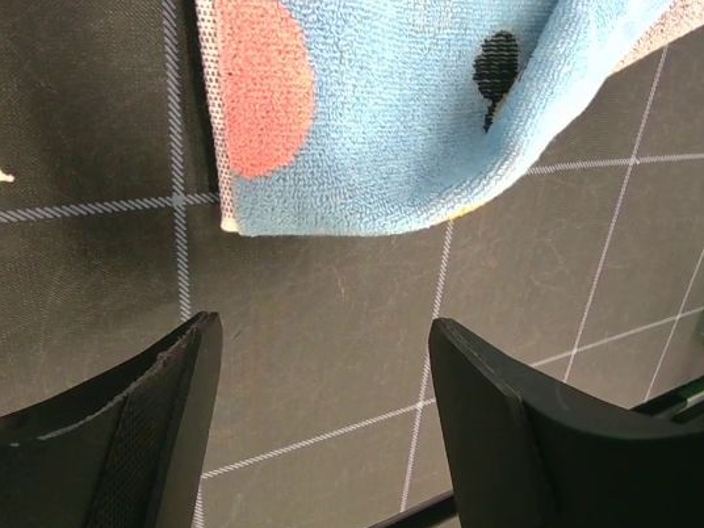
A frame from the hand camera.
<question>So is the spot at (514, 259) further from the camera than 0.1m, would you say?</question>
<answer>yes</answer>
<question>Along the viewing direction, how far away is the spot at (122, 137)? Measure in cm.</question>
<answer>Estimated at 13.3cm.</answer>
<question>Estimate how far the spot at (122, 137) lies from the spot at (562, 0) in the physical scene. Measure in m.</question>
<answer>Just about 0.142m.</answer>
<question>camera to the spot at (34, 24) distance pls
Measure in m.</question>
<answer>It's 0.114m away.</answer>
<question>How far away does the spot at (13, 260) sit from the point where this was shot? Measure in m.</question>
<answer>Its depth is about 0.131m.</answer>
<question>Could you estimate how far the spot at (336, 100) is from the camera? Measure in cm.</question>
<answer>Maybe 14.9cm.</answer>
